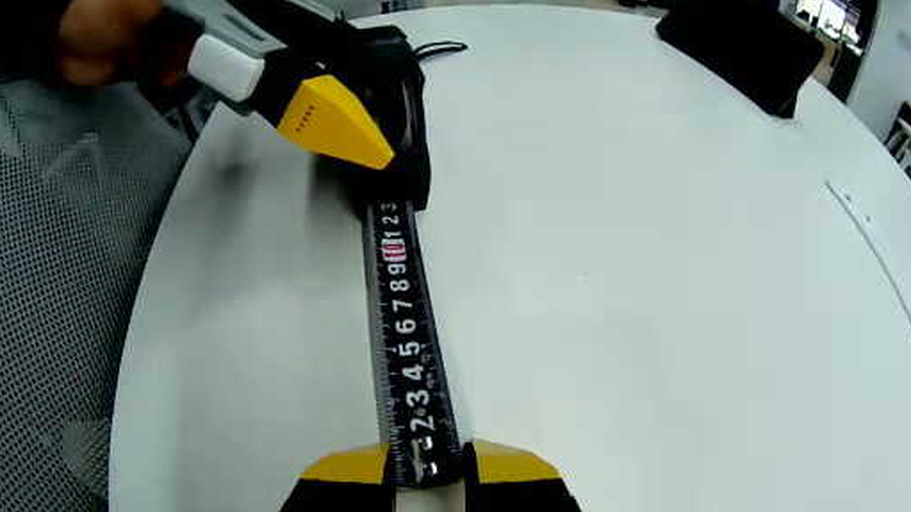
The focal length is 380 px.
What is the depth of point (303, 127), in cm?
14.7
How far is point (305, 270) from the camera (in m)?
0.180
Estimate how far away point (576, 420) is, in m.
0.127
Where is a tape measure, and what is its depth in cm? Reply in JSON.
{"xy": [418, 418], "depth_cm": 11.9}
